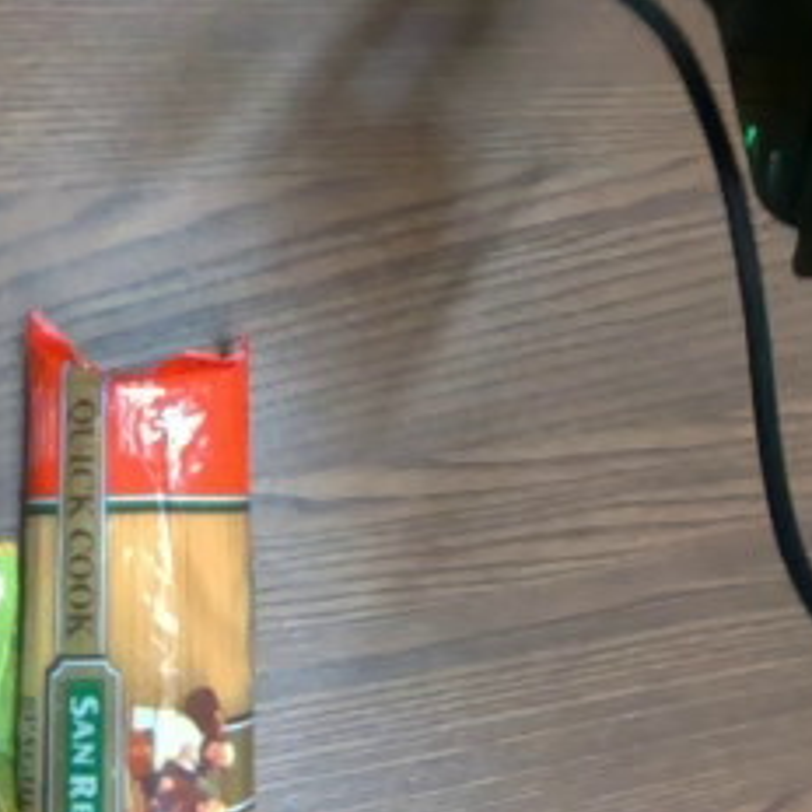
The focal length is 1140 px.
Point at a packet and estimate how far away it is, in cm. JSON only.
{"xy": [141, 446], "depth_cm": 38.8}
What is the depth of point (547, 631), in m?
0.465
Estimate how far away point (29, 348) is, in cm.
42.1
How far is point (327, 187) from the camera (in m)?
0.475
